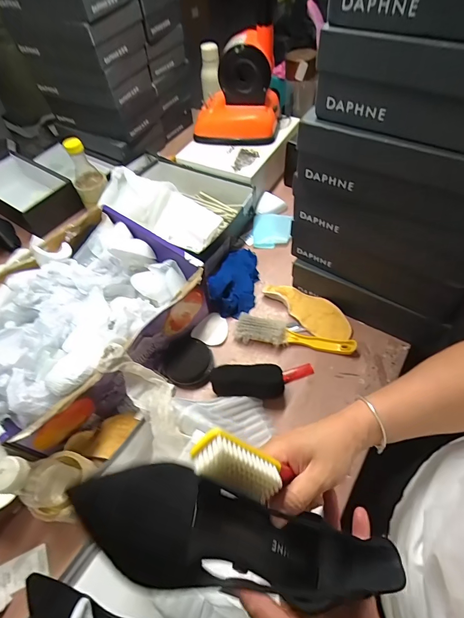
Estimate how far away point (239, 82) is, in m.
0.784
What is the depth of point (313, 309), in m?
0.703
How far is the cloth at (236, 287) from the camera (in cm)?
76.5
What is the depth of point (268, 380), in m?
0.586
